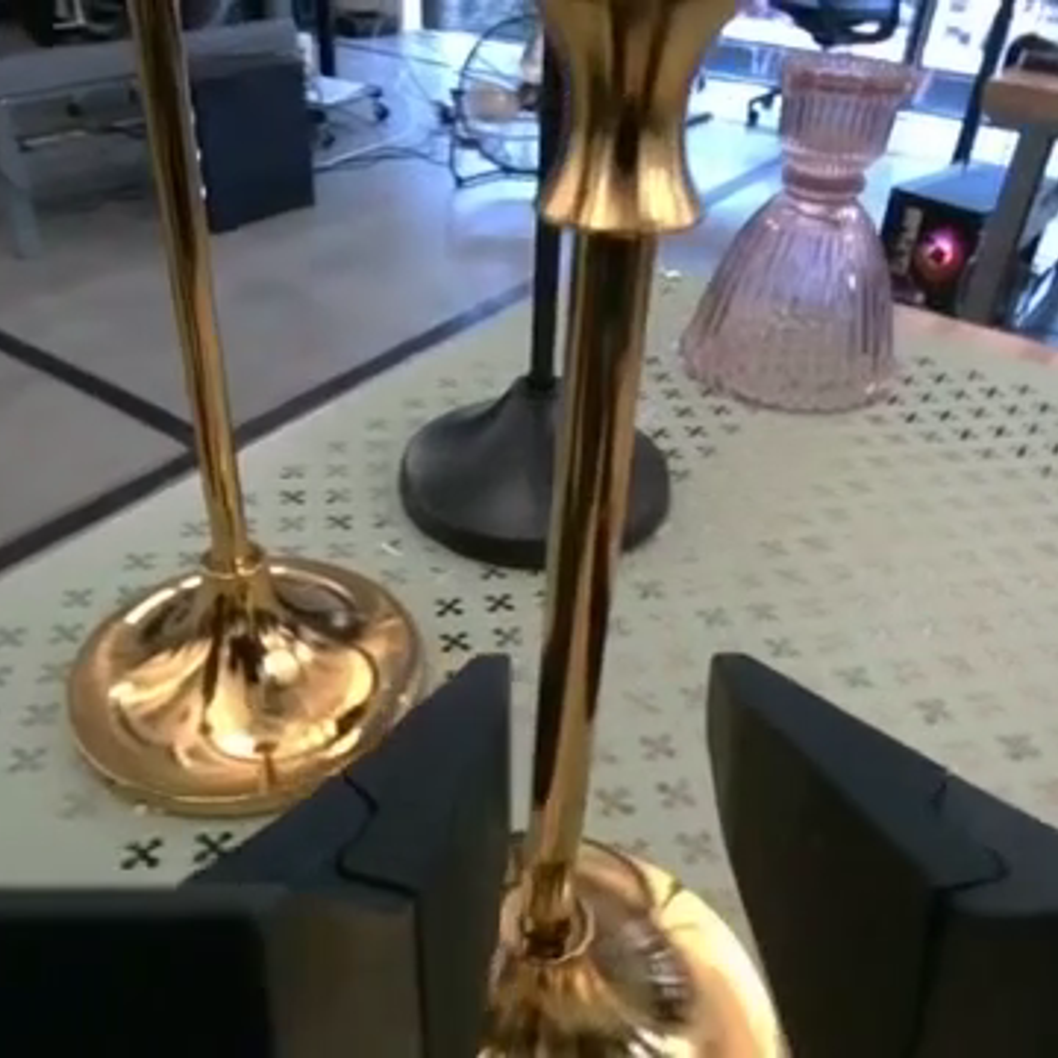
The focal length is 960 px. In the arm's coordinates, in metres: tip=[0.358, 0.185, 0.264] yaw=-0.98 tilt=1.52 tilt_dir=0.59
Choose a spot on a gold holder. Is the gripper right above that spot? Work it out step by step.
Gold holder: at (245, 677)
Spot straight below the gripper: (599, 994)
Offset right in the picture ≈ -0.062 m
Offset up in the picture ≈ 0.057 m
Picture right, in the arm's axes = (cos(yaw), sin(yaw)) = (cos(-0.98), sin(-0.98)) = (0.557, -0.830)
Picture up, in the arm's axes = (-sin(yaw), cos(yaw)) = (0.830, 0.557)
Move = offset right * picture right + offset up * picture up = -0.062 * (0.557, -0.830) + 0.057 * (0.830, 0.557) = (0.013, 0.083) m
Target = tip + move = (0.358, 0.185) + (0.013, 0.083) = (0.371, 0.268) m
Length of the move = sqrt(0.013^2 + 0.083^2) = 0.084 m
Lined up (within 0.02 m)? 0.084 >= 0.02, so no
